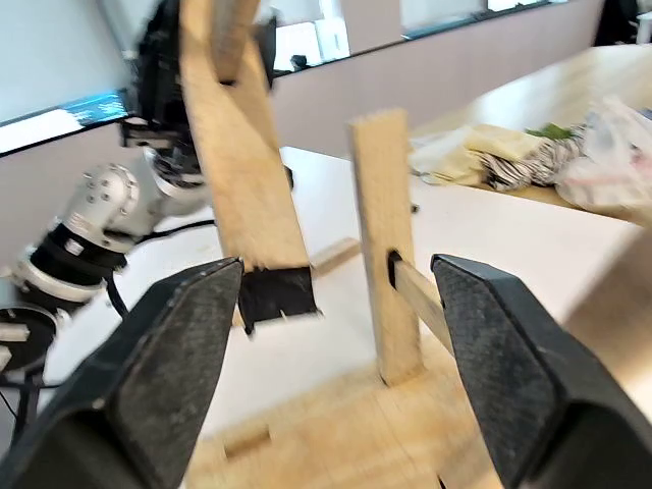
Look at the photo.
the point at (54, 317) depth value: 0.273 metres.
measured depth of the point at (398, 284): 0.227 metres.
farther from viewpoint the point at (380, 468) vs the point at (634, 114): The point at (634, 114).
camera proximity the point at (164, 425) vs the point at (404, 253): The point at (164, 425).
